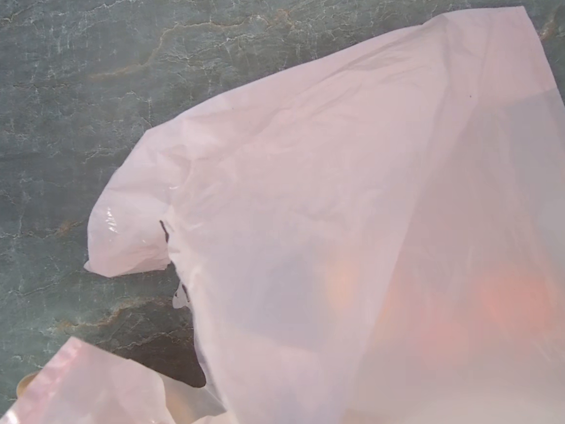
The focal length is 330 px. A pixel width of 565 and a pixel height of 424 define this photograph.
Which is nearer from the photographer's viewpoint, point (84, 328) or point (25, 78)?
point (84, 328)

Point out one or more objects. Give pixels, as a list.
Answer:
- plastic bag (386, 187)

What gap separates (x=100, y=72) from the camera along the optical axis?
39.7 centimetres

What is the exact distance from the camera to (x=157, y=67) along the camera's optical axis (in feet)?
1.24

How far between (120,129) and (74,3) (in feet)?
0.57

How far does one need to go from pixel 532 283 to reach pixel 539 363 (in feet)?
0.20

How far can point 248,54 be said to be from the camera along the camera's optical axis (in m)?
0.35

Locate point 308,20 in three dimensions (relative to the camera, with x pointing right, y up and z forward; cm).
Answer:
(2.8, 18.5, 34.2)

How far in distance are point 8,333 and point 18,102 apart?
25.6 cm

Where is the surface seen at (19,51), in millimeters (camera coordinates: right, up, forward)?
(-329, 187, 431)

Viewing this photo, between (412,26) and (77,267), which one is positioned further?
(77,267)

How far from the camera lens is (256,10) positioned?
35.8 centimetres

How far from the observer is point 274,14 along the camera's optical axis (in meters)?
0.35

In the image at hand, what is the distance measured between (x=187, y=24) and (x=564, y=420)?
496mm

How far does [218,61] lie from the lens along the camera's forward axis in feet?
1.19

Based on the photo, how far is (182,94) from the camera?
1.204 feet

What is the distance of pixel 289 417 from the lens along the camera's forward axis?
0.253 feet

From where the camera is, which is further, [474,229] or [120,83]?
[120,83]
